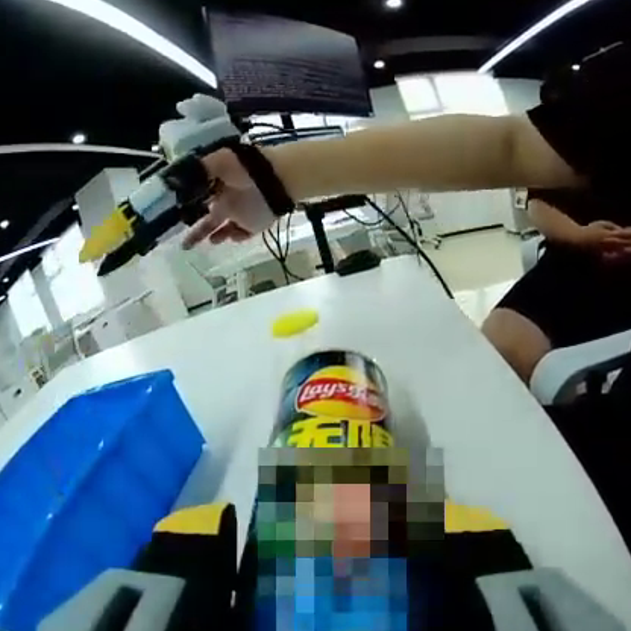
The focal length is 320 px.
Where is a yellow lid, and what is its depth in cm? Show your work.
Position in the image: (293, 323)
Edges: (272, 330), (318, 315)
Apparent span = √((318 - 272)² + (330 - 315)²) = 48 px
Actual span ≈ 6.9 cm
Distance = focal length × actual span / apparent span = 320 × 6.9 / 48 = 46.0 cm
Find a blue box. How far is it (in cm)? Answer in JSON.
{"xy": [76, 499], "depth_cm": 11.4}
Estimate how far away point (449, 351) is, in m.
0.273
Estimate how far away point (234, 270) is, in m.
2.055
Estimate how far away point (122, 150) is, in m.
2.880
